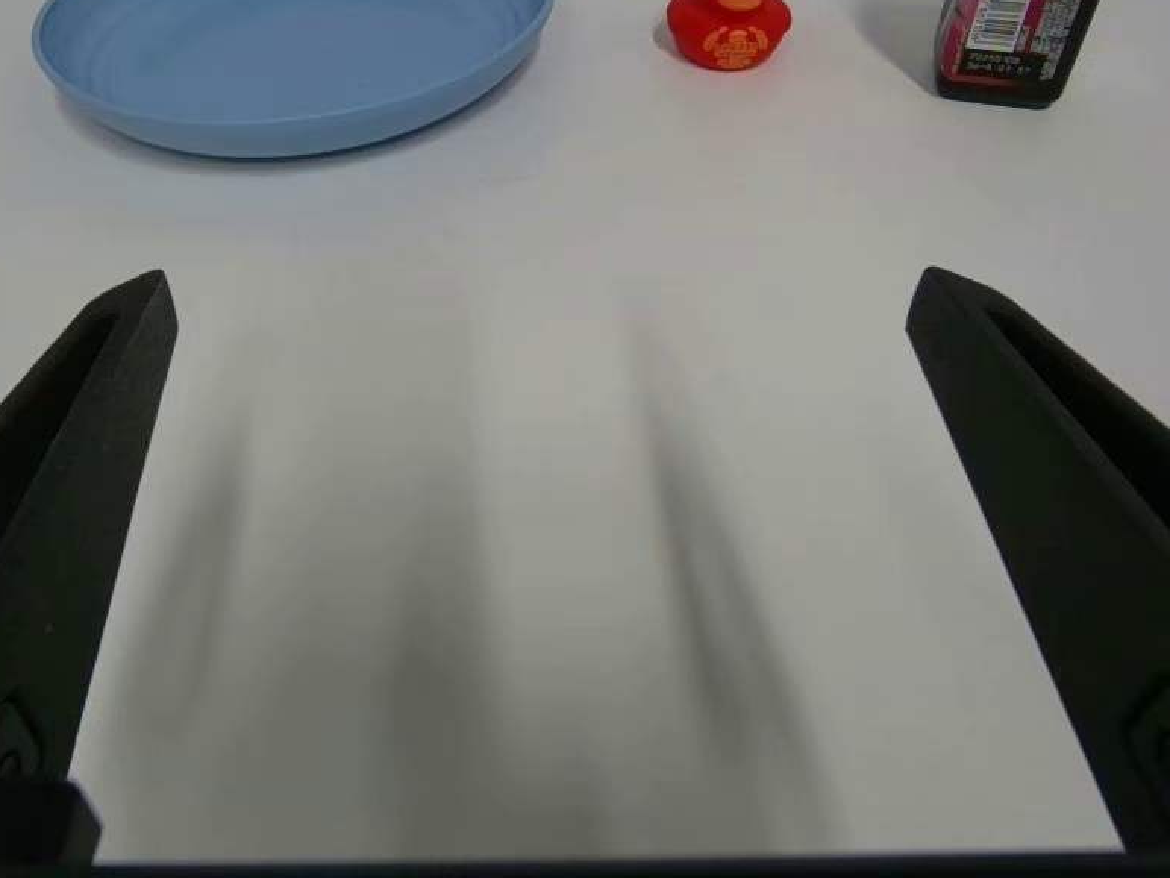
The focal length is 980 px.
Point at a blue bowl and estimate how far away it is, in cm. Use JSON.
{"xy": [288, 31], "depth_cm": 41.0}
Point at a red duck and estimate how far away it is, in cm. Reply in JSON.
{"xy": [726, 8], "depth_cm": 35.7}
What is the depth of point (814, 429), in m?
0.237
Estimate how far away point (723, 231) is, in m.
0.298
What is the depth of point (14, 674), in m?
0.075
